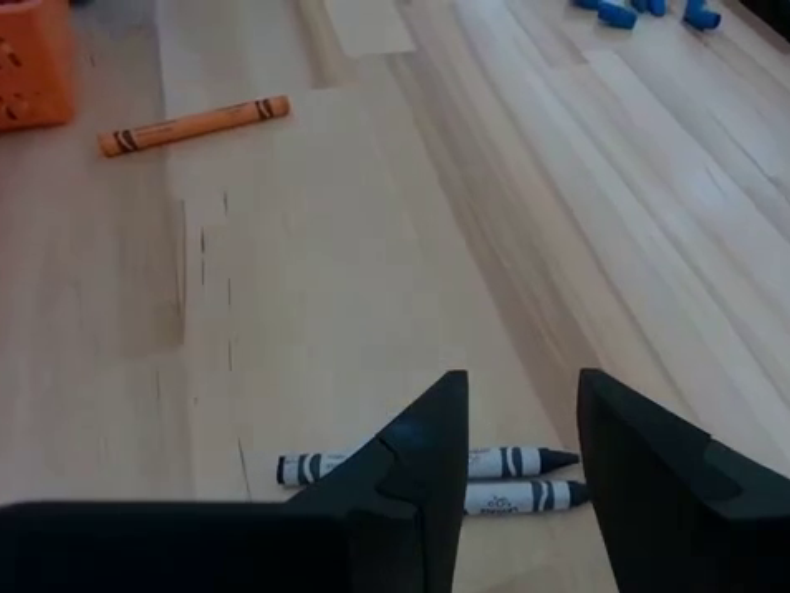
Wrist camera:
Quick check: is the hand left or right of the orange crayon located at (131, 139) in the frame?
Answer:
Right
Please determine whether the silvery grey crayon located at (537, 496) is within 4.1 centimetres of the gripper's fingertips in straight-line distance. Yes or no?
Answer:
No
which way does the silvery grey crayon located at (537, 496) move in the image to get to the orange crayon located at (131, 139), up or down?
Answer:
Up
